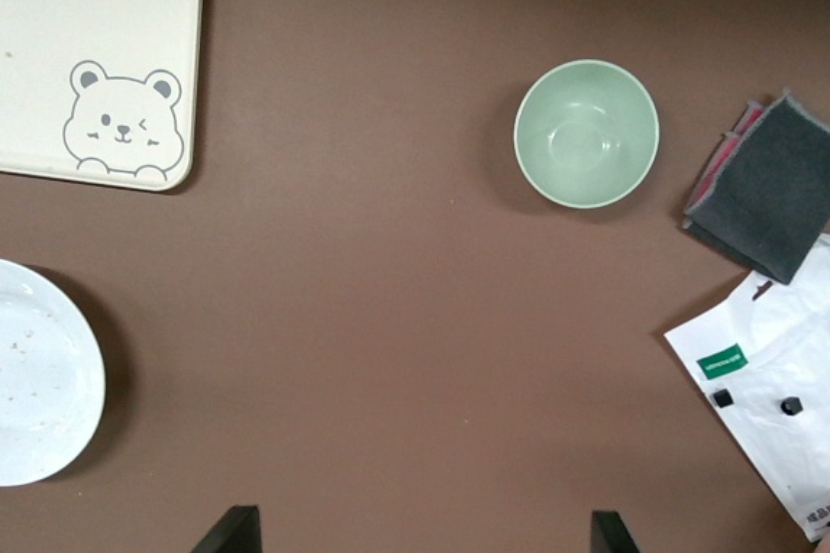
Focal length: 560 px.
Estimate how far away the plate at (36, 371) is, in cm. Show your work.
Real size ≈ 18.5 cm
Edges: (52, 284), (52, 474)
Apparent size = 474 - 284 = 190 px
Distance = focal length · real size / apparent size = 560 · 18.5 / 190 = 54.5 cm
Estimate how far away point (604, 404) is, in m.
0.55
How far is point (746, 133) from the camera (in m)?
0.49
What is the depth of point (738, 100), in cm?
50.9
